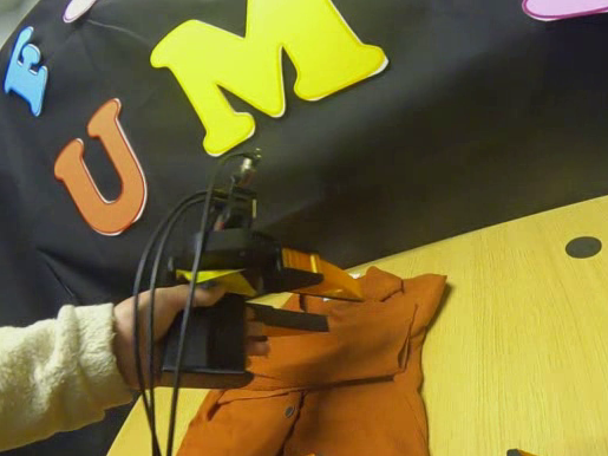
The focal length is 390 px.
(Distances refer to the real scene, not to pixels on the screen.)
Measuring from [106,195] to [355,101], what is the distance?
61.5 cm

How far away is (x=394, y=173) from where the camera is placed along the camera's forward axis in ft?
2.013

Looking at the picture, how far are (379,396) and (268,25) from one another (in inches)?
25.09

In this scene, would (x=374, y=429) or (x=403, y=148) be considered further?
(x=403, y=148)

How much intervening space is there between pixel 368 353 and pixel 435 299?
0.133 meters

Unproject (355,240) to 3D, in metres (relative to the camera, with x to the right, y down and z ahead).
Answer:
(0.098, 0.027, 0.716)

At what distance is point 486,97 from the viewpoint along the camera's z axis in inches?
19.54

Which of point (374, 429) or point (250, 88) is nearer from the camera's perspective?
point (374, 429)

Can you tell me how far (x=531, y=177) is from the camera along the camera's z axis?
54.7 cm

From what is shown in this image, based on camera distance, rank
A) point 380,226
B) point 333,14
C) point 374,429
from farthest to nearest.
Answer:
point 380,226 → point 333,14 → point 374,429

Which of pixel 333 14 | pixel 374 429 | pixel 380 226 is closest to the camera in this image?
pixel 374 429

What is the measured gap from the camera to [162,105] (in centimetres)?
66.8

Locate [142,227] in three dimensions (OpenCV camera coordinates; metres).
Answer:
(-0.383, -0.018, 0.837)

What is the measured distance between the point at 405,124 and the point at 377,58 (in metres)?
0.130

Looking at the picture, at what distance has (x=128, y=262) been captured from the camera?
0.914 m

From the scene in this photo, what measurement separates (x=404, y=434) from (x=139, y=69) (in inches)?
31.92

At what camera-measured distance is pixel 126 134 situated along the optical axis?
725 millimetres

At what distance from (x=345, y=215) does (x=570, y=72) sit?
475mm

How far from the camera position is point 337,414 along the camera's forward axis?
411 millimetres

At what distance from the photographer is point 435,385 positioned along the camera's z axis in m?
0.379

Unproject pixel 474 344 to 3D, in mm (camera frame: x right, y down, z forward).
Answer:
(204, 159, 406)

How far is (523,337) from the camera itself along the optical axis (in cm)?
36.9

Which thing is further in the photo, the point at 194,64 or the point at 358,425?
the point at 194,64
